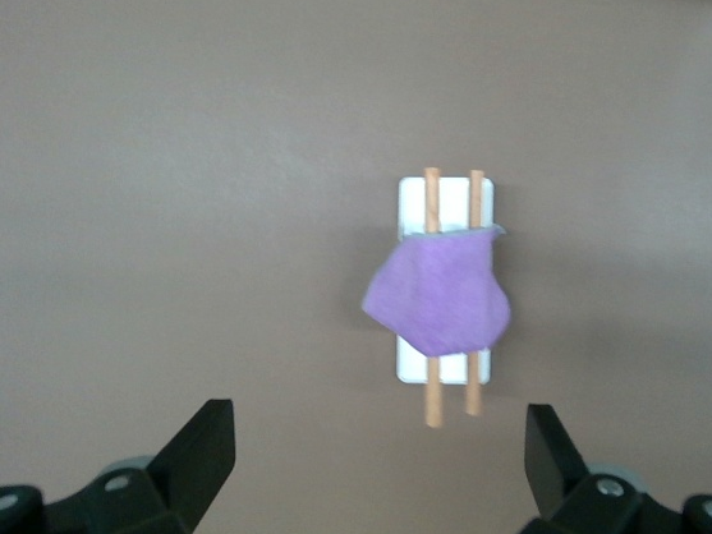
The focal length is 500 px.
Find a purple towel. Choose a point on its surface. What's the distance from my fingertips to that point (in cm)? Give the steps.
Where the fingertips would meet: pixel (381, 431), depth ≈ 16.4 cm
Purple towel: pixel (436, 293), depth ≈ 44.6 cm
Ahead = object depth - fingertip depth = 44.6 - 16.4 = 28.2 cm
Right of the fingertips ≈ 3.1 cm
Down from the fingertips ≈ -1.8 cm
Distance = √(ahead² + right² + down²) = √(28.2² + 3.1² + (-1.8)²) = 28.4 cm
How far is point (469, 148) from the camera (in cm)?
56.9
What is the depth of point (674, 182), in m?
0.564
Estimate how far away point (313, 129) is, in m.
0.573
